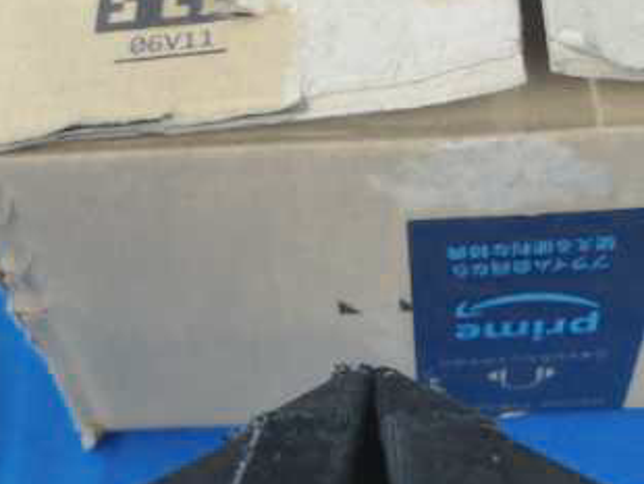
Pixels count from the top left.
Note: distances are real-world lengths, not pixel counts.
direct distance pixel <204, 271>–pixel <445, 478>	15.8 cm
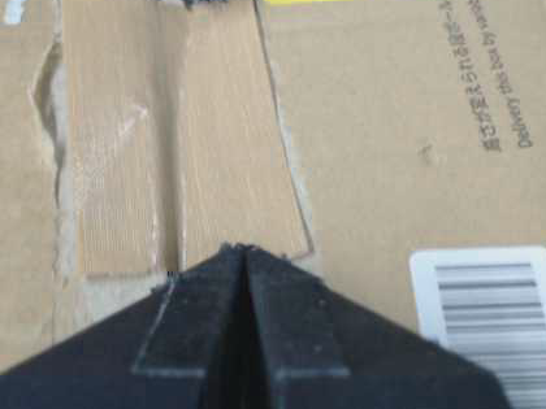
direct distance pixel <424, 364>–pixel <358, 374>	0.8 cm
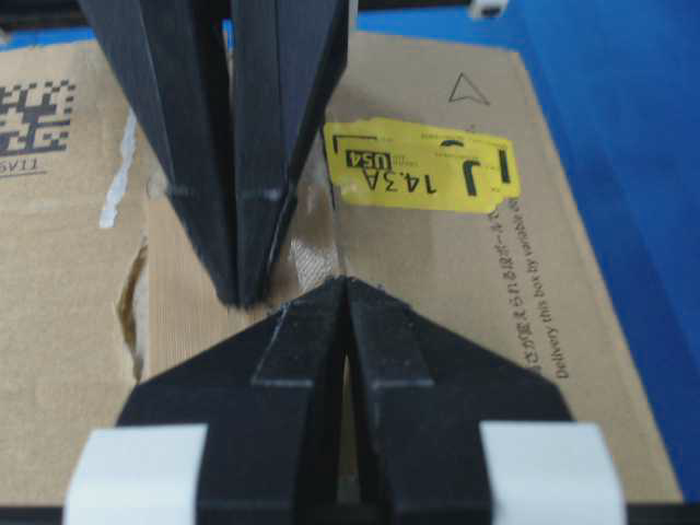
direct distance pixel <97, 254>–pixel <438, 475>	13.3 cm
